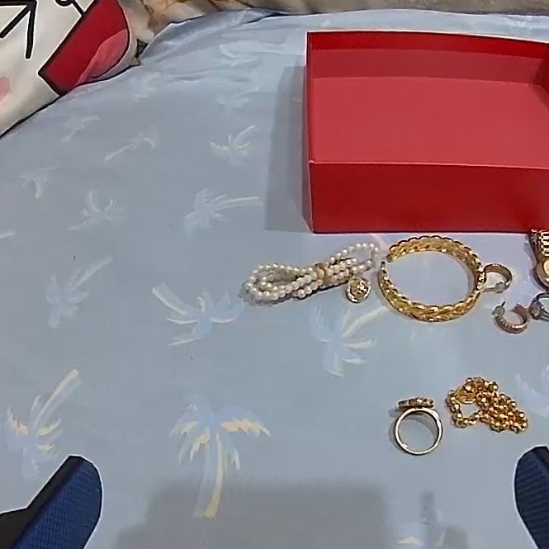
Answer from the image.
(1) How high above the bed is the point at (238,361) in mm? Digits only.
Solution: 0
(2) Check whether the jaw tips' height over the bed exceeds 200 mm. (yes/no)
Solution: No
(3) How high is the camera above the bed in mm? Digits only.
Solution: 191
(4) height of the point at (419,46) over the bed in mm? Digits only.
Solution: 38
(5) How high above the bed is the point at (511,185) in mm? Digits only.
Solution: 36
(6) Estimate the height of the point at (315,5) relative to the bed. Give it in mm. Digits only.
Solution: 35
